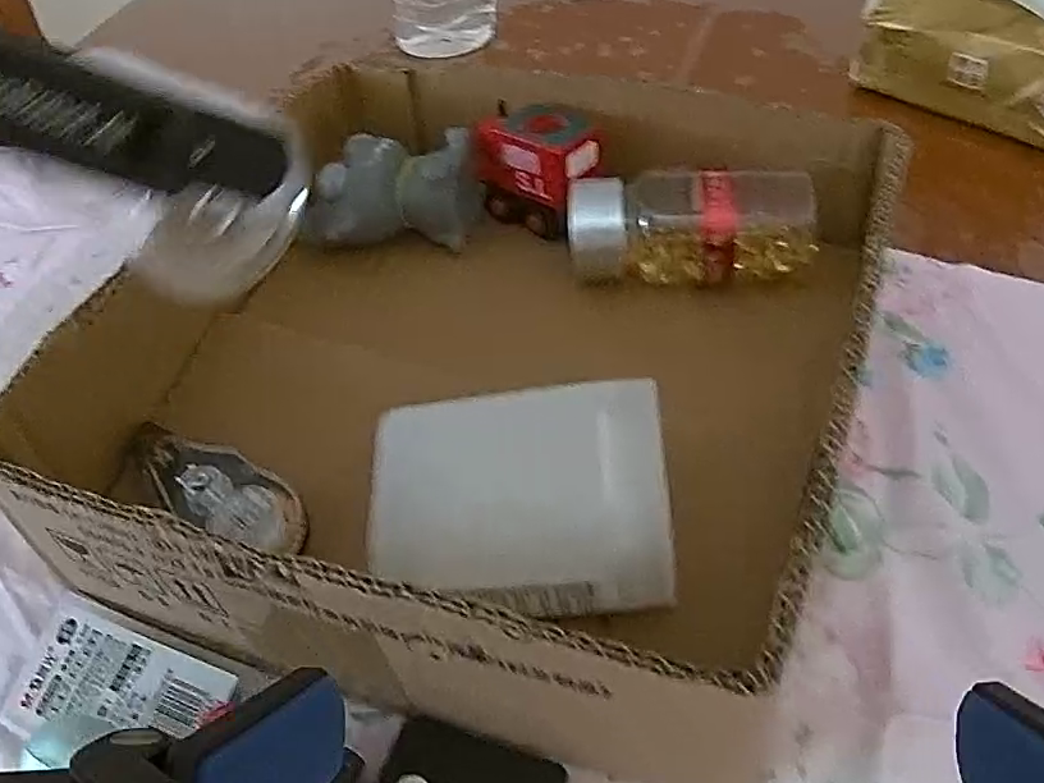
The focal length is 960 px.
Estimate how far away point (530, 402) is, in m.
0.268
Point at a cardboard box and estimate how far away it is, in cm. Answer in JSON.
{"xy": [291, 374], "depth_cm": 33.3}
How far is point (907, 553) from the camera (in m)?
0.304
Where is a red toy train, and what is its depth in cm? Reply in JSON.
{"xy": [540, 149], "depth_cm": 35.0}
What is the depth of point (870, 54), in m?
0.469
